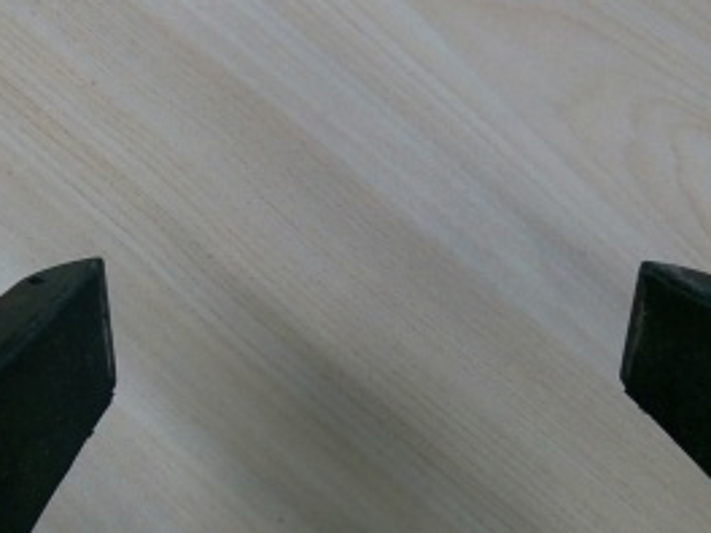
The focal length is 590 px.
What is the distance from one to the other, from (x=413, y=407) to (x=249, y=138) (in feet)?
0.259

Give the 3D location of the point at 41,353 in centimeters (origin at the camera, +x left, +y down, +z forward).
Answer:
(3.9, 1.1, 7.0)

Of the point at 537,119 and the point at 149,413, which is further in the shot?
the point at 537,119

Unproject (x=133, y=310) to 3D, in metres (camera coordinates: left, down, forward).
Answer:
(0.054, 0.011, 0.139)

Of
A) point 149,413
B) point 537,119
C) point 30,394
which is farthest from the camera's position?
point 537,119

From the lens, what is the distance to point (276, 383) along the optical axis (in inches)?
5.57

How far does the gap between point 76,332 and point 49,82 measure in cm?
9.4

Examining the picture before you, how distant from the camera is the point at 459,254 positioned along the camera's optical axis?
0.152 metres

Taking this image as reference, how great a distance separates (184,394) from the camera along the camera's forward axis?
138 millimetres

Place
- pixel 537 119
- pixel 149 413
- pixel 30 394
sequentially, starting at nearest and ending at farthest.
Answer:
pixel 30 394 → pixel 149 413 → pixel 537 119

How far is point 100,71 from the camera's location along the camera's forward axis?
5.71 inches

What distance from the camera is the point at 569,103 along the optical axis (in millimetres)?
162

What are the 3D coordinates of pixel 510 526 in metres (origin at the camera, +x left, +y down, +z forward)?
(-0.037, 0.062, 0.145)

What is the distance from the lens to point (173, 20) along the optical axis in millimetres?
150

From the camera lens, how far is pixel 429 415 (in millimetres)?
146

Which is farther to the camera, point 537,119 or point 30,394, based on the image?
point 537,119

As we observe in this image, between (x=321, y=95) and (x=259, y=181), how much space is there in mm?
29

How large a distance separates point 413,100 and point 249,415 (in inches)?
3.58

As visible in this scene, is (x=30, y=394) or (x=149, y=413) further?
(x=149, y=413)

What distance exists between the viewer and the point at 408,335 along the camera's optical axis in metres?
0.147

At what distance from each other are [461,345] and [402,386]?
1.8 centimetres

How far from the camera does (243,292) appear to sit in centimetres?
14.3

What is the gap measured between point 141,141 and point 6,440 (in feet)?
0.318
